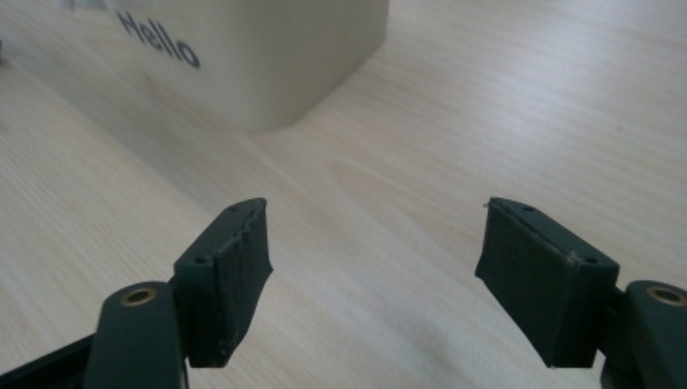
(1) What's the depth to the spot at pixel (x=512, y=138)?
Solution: 20.0 centimeters.
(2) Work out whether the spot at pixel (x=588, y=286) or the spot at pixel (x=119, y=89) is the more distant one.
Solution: The spot at pixel (x=119, y=89).
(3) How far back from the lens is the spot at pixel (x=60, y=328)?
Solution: 15.2 centimeters.
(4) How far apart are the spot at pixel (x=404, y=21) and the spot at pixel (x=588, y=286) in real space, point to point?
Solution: 25.7 centimeters.
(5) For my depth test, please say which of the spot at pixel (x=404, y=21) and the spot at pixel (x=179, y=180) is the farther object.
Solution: The spot at pixel (x=404, y=21).
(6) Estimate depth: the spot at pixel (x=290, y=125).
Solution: 21.4 centimeters.
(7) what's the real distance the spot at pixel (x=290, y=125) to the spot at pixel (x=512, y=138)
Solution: 13.0 centimeters.
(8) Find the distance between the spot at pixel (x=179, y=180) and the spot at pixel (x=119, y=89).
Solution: 10.4 centimeters.
